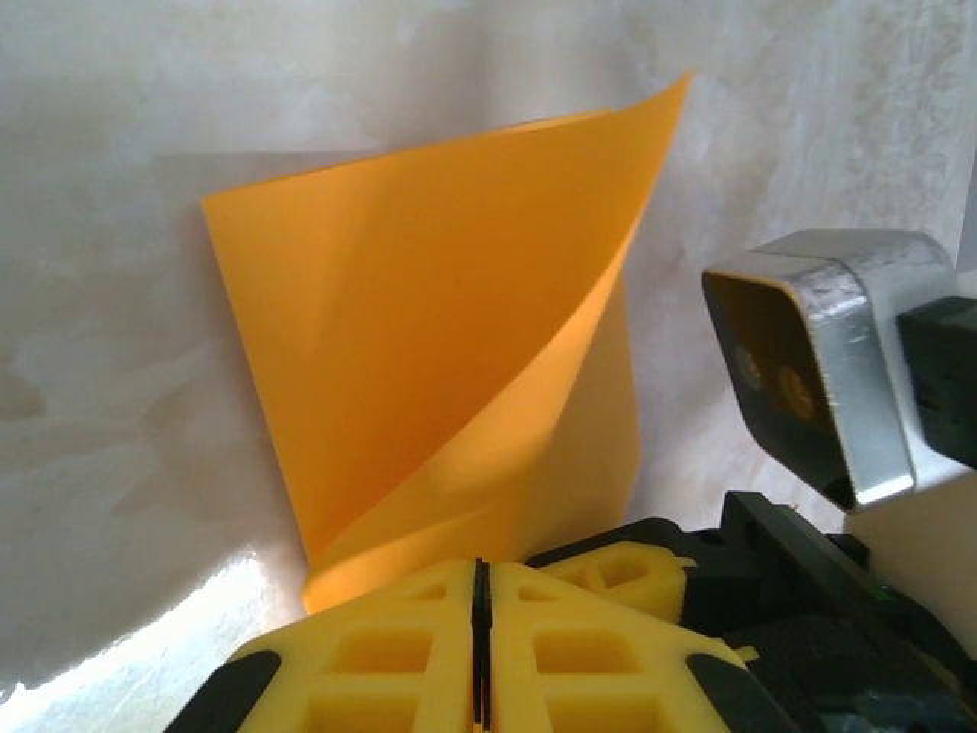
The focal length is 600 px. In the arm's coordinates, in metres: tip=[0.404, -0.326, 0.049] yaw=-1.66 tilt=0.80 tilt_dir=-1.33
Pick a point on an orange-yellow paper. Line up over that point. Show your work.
Orange-yellow paper: pixel (429, 293)
Spot straight below the gripper: (390, 536)
Gap right in the image ≈ 0.011 m
Gap up in the image ≈ 0.043 m
Image right, in the arm's axes = (cos(yaw), sin(yaw)) = (cos(-1.66), sin(-1.66)) = (-0.089, -0.996)
Image up, in the arm's axes = (-sin(yaw), cos(yaw)) = (0.996, -0.089)
Move = gap right × image right + gap up × image up = 0.011 × (-0.089, -0.996) + 0.043 × (0.996, -0.089) = (0.042, -0.015) m
Target = tip + move = (0.404, -0.326) + (0.042, -0.015) = (0.446, -0.341) m
Distance to move = √(0.042² + (-0.015)²) = 0.045 m
Already lined up (within 0.02 m)? 0.045 ≥ 0.02, so no
